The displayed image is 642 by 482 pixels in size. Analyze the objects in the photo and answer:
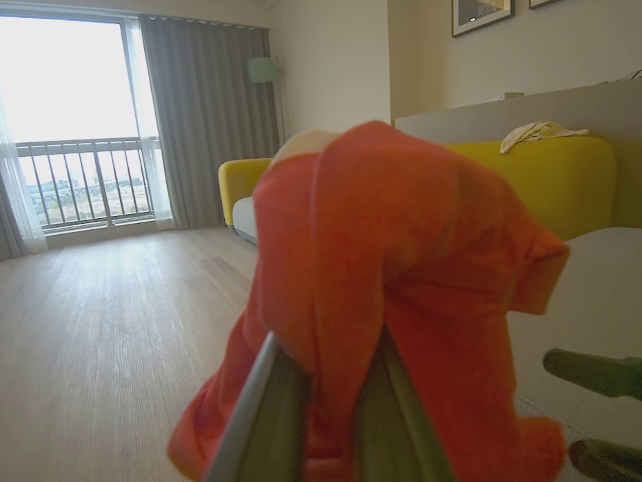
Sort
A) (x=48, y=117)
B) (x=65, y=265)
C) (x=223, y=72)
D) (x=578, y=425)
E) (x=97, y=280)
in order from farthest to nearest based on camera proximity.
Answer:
(x=223, y=72), (x=48, y=117), (x=65, y=265), (x=97, y=280), (x=578, y=425)

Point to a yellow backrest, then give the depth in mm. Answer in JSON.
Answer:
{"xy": [562, 189], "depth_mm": 1216}

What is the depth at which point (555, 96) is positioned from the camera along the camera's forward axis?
1.436m

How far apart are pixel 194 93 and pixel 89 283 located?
2129 mm

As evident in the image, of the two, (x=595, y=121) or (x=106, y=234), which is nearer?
(x=595, y=121)

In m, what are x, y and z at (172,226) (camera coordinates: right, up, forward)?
(-1.477, 0.148, 3.453)

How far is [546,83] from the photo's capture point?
5.517 ft

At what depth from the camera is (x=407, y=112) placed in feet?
7.852

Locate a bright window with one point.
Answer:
[62,79]

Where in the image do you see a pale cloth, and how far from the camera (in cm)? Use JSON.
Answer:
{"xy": [538, 133], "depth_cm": 135.6}

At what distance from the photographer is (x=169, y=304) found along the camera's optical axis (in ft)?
5.446

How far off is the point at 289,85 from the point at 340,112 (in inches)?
37.74

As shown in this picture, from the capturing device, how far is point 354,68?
255.8 centimetres

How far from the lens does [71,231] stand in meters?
3.070

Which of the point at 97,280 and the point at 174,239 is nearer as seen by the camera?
the point at 97,280

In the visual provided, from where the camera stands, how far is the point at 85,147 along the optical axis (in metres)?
3.093

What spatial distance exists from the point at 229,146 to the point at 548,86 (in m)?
2.893

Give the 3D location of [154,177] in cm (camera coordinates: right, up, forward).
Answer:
(-163.6, 62.0, 337.8)

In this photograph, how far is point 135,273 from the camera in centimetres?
217.7

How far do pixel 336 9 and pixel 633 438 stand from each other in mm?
3070
